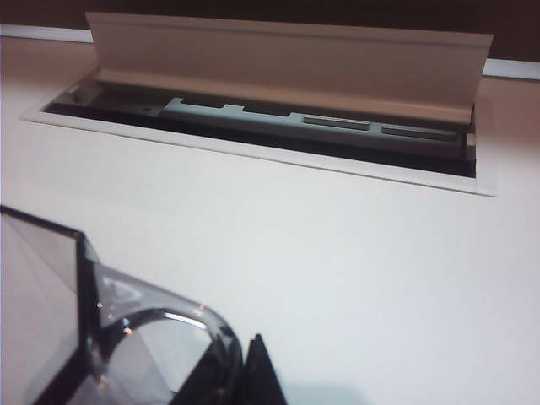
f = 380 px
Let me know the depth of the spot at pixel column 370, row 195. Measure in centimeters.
~25.0 cm.
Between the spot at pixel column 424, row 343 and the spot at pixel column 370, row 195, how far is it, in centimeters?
~10.0 cm.
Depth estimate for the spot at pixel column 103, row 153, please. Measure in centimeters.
~30.8 cm.
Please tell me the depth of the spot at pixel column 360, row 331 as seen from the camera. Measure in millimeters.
~186 mm.
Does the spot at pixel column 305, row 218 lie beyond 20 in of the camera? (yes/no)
No.
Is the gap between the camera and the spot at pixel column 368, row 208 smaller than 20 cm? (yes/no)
No.
